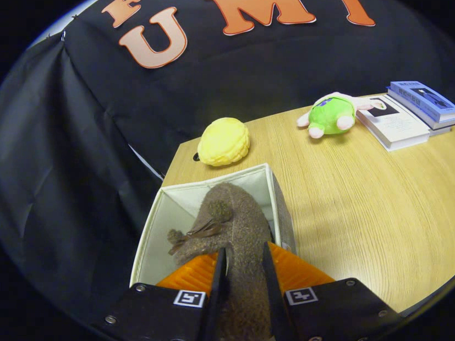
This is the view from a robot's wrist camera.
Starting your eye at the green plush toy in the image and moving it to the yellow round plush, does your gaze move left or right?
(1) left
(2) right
(1) left

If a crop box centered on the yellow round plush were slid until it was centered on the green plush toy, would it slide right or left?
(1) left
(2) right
(2) right

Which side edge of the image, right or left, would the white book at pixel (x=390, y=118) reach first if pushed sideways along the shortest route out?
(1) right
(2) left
(1) right

